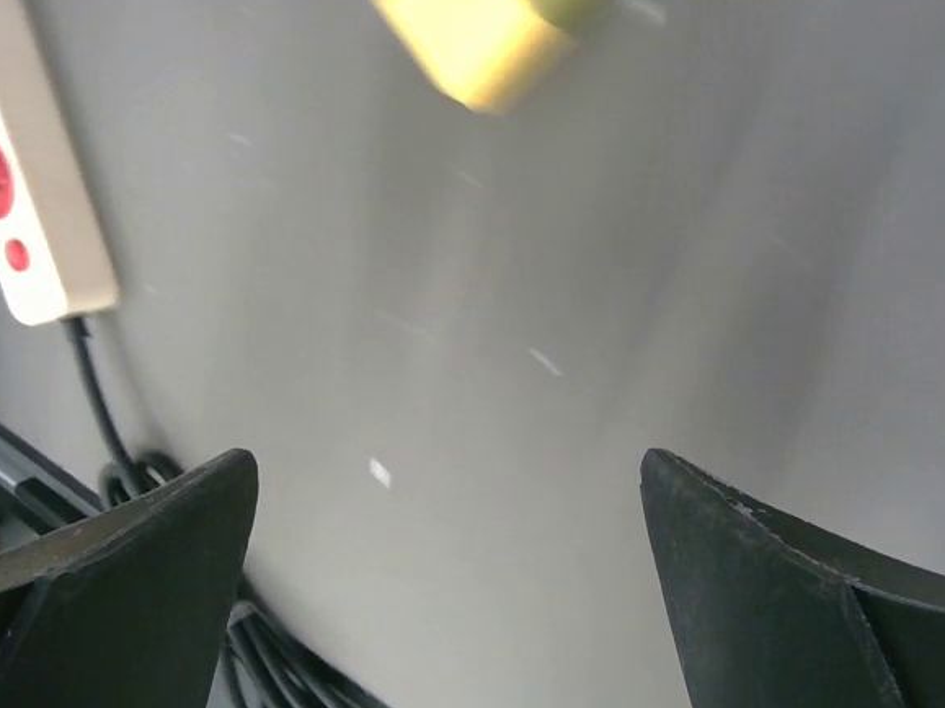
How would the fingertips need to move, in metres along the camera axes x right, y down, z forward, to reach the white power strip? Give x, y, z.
-0.195, -0.130, 0.123

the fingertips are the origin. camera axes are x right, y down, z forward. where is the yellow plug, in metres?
0.009, -0.110, 0.019

